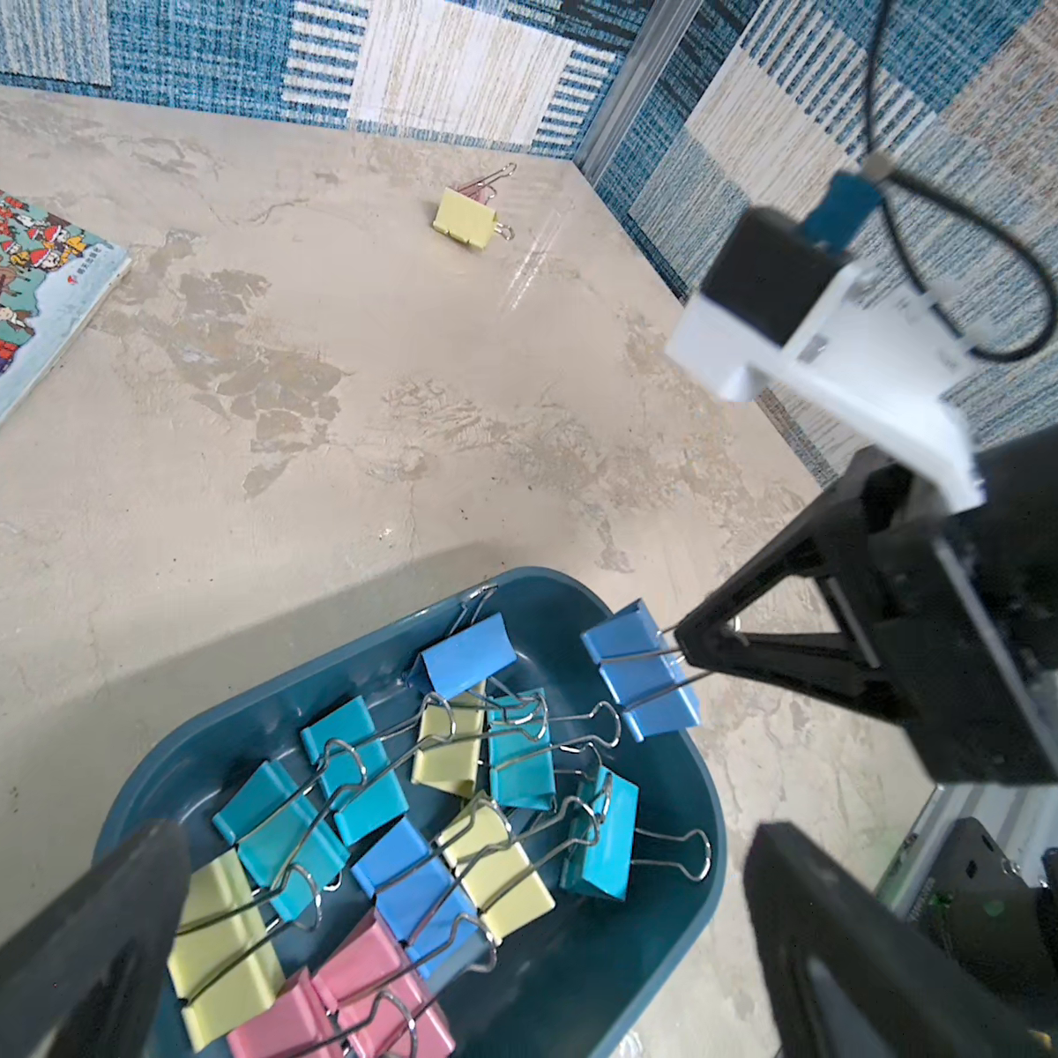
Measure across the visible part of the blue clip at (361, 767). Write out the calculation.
True span ≈ 3.1 cm
Edges: (321, 784), (388, 756)
Apparent span = √((388 − 321)² + (784 − 756)²) = 73 px
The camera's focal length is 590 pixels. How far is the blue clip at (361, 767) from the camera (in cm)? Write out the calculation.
Distance = focal length × true span ÷ apparent span = 590 × 3.1 ÷ 73 = 25.1 cm
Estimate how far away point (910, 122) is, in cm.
53.1
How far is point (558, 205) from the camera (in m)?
0.65
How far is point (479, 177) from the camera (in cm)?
61.2
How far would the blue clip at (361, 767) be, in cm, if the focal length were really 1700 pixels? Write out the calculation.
Distance = focal length × true span ÷ apparent span = 1700 × 3.1 ÷ 73 = 72.2 cm
